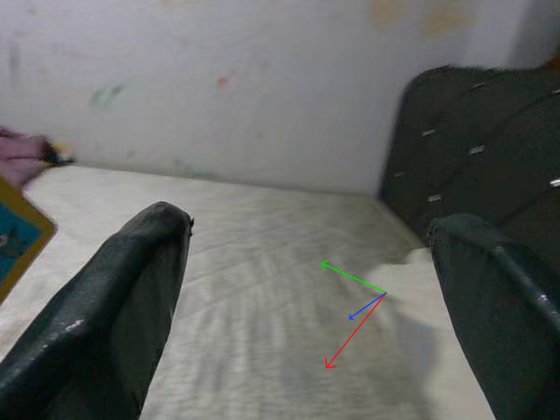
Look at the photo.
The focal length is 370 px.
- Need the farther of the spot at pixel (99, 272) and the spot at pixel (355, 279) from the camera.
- The spot at pixel (355, 279) lies farther out.
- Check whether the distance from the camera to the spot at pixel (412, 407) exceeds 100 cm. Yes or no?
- no
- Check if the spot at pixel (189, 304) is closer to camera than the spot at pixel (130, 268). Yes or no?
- no
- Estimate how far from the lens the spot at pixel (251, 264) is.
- The spot at pixel (251, 264) sits about 95.6 cm away.
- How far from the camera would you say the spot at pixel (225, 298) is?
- Around 81.2 cm.
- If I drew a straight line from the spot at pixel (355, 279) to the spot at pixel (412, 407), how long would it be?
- I get 37.7 cm.
